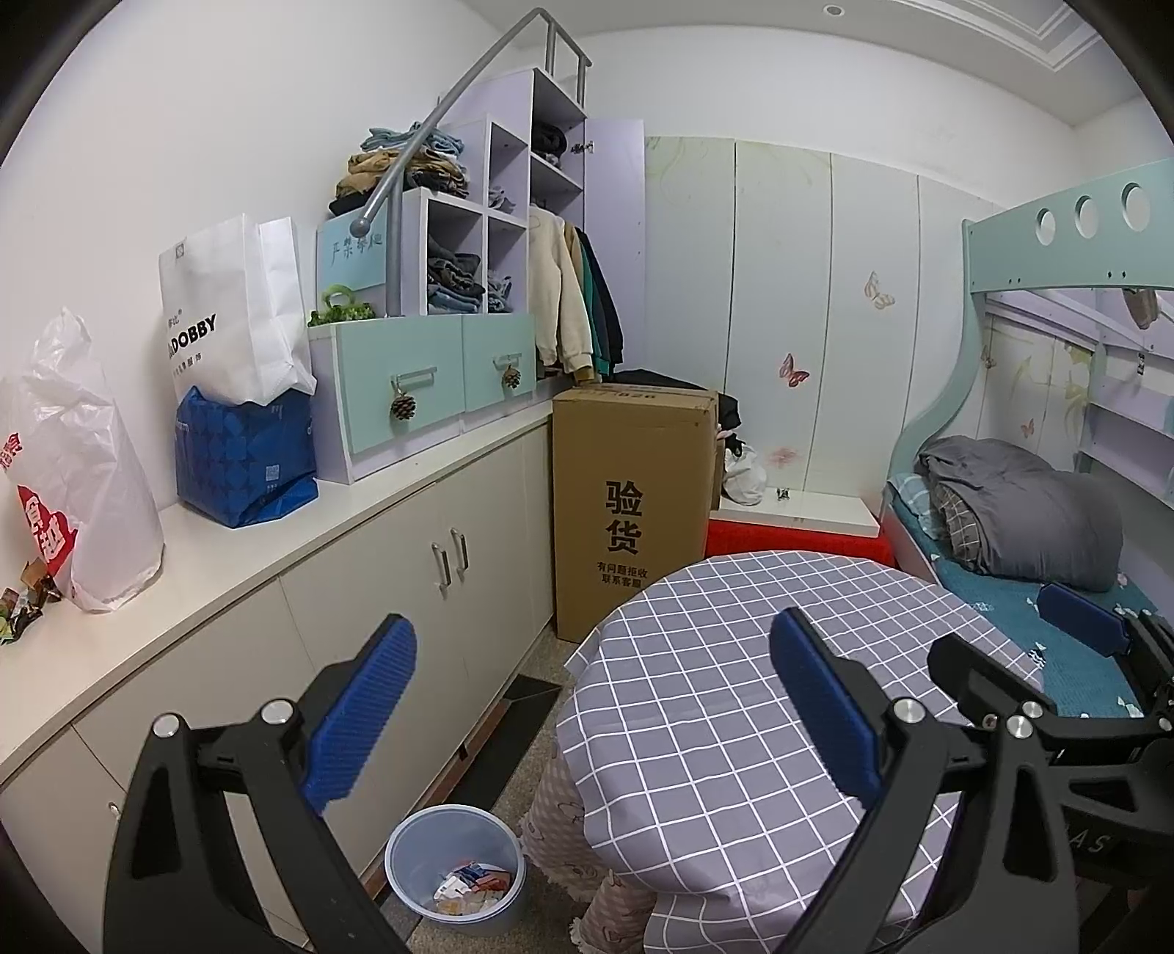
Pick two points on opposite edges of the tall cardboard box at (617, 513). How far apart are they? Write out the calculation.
Real size ≈ 44.7 cm
Edge pixels: (554, 513), (708, 513)
Size in the image = 708 - 554 = 154 px
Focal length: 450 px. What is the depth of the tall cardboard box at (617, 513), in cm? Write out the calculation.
Distance from the camera = focal length * real size / size in the image = 450 * 44.7 / 154 = 130.6 cm
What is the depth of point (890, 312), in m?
1.408
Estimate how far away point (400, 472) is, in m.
0.812
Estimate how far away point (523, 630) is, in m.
1.293
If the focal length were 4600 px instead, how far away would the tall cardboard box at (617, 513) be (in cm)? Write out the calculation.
Distance from the camera = focal length * real size / size in the image = 4600 * 44.7 / 154 = 1335.2 cm
